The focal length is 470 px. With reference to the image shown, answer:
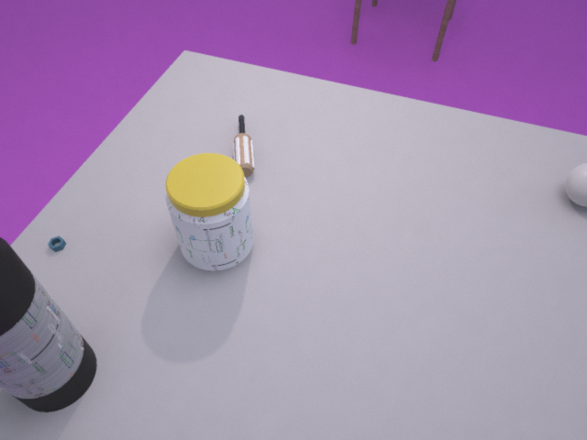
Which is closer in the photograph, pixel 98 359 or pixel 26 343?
pixel 26 343

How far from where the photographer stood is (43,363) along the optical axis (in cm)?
39.4

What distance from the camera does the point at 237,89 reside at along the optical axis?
30.38 inches

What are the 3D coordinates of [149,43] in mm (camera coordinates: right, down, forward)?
(-668, -821, 2203)

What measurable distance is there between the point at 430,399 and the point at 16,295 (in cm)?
37.6

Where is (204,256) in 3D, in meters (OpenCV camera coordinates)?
(-0.098, 0.040, 0.525)

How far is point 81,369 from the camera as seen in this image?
447 millimetres

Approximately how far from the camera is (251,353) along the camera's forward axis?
492 mm

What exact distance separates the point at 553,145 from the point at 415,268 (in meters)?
0.32

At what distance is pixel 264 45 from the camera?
7.218ft

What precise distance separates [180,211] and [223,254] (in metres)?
0.07

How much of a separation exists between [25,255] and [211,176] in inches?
10.30

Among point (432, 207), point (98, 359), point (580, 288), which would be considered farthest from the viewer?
point (432, 207)

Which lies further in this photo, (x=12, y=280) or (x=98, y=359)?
(x=98, y=359)

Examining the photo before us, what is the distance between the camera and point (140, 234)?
0.59 metres

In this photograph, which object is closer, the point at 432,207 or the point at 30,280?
the point at 30,280

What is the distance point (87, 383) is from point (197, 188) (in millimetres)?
220

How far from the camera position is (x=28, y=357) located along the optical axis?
1.234ft

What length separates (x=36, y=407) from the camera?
443 mm

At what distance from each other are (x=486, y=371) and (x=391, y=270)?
0.15 meters

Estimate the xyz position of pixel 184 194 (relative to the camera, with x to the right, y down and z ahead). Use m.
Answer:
(-0.109, -0.025, 0.477)

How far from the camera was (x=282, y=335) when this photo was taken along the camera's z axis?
0.50m

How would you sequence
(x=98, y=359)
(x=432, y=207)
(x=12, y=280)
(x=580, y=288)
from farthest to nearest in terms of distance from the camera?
(x=432, y=207) → (x=580, y=288) → (x=98, y=359) → (x=12, y=280)
